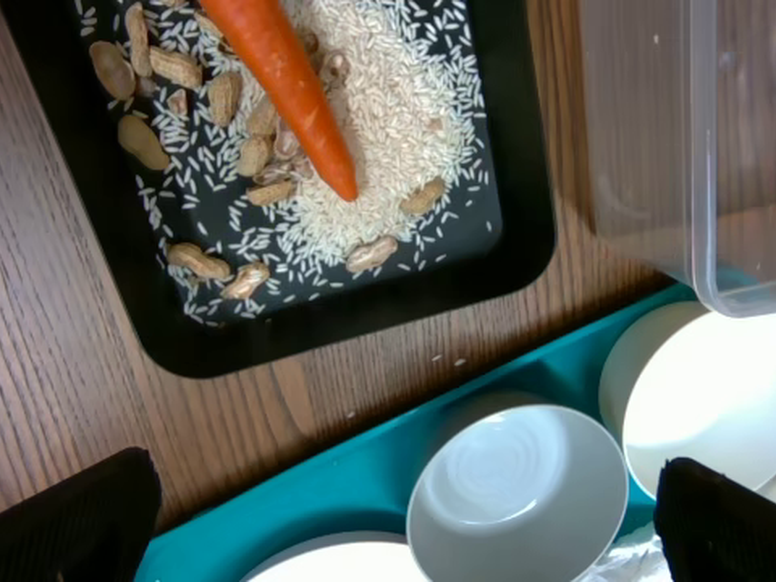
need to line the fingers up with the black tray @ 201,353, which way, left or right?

Left.

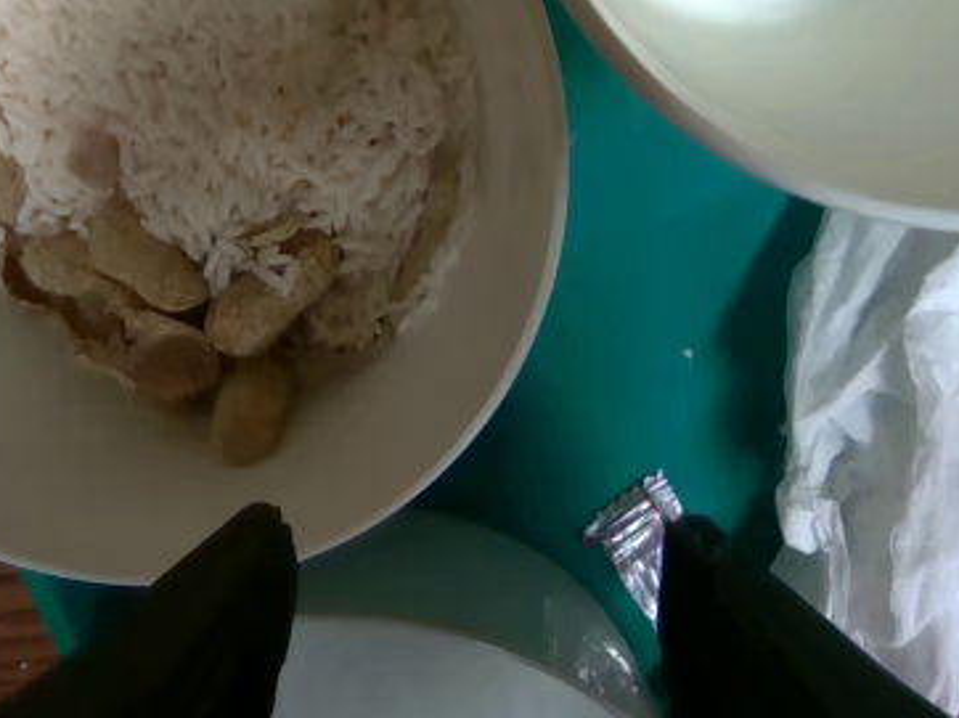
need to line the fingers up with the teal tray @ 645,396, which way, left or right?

Right.

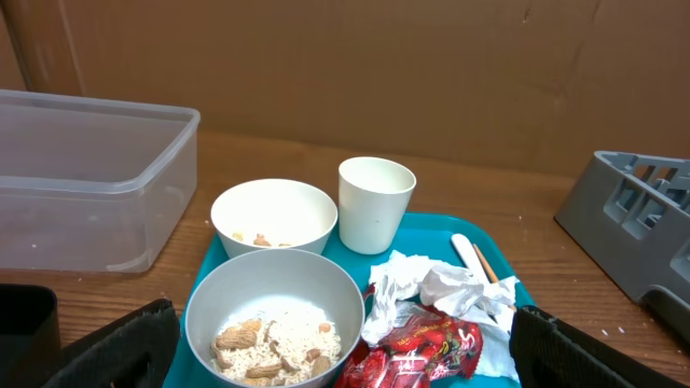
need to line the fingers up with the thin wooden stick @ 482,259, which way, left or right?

Right.

